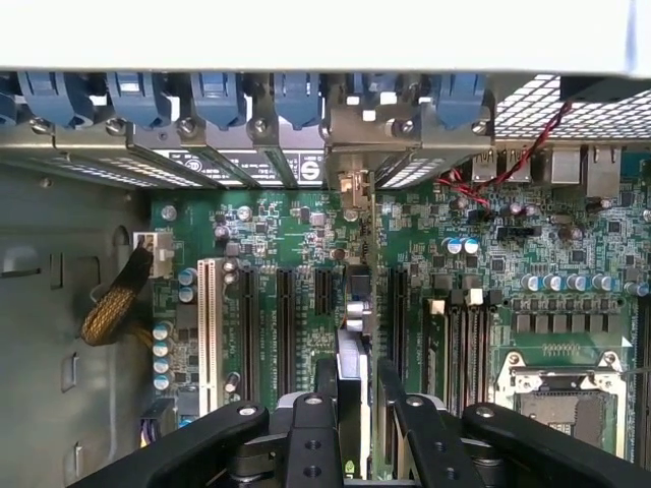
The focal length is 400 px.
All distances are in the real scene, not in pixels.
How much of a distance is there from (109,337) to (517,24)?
0.168 metres

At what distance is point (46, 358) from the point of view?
14.8 cm

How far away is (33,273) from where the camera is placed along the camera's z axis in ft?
0.465

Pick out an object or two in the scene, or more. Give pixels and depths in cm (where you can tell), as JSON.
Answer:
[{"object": "CPU socket", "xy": [559, 402], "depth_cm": 22.4}, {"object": "gpu", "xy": [353, 351]}]

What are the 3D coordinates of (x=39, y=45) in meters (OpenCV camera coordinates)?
(-0.049, -0.035, 0.069)

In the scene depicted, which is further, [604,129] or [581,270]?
[581,270]

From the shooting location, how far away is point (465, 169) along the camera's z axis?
209mm

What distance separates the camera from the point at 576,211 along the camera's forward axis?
223 mm

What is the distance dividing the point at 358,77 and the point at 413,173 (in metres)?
0.060

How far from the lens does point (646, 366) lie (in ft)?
0.727

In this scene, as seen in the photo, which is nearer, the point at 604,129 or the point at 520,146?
the point at 604,129

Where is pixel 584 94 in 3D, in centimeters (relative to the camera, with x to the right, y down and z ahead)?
(5.9, -3.5, 9.0)

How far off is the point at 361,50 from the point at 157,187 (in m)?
0.167

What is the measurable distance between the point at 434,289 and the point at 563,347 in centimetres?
8.1

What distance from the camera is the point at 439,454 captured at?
7.9 cm

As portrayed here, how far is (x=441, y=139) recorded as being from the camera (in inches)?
4.37

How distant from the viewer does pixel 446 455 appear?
0.258ft

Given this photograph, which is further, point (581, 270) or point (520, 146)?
point (581, 270)
